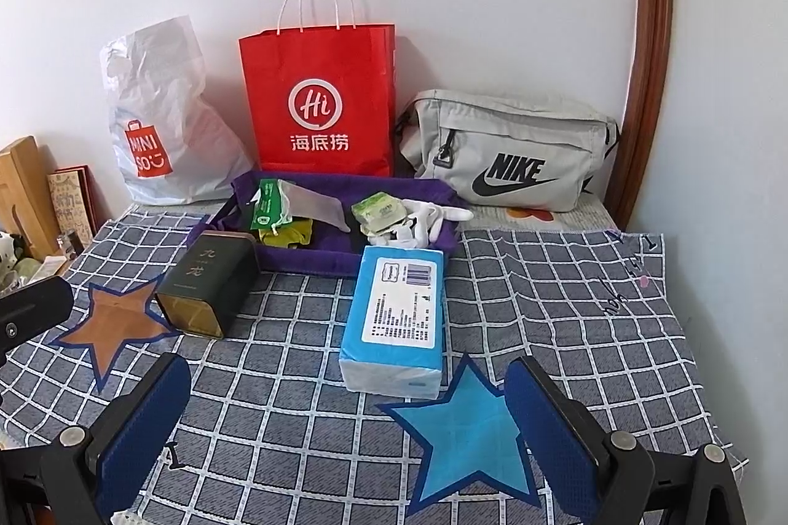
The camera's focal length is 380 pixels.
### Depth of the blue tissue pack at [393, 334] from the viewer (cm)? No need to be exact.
33

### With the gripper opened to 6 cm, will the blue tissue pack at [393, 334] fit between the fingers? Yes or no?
No

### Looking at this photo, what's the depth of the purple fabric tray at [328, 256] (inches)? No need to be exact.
18

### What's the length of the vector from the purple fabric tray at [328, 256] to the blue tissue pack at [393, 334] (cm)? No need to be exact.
16

